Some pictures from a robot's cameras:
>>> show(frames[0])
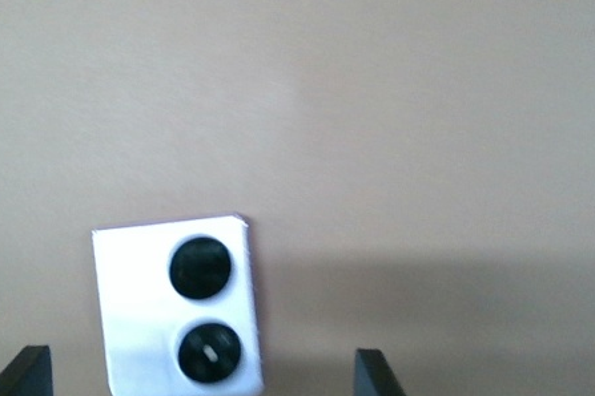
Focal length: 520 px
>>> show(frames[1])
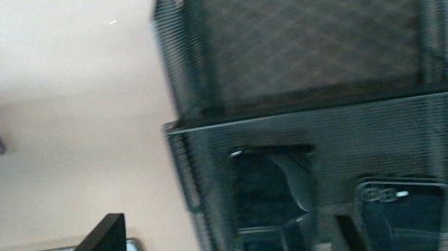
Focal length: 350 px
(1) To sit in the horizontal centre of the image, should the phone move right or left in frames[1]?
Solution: left
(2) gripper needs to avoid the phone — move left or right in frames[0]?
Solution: right
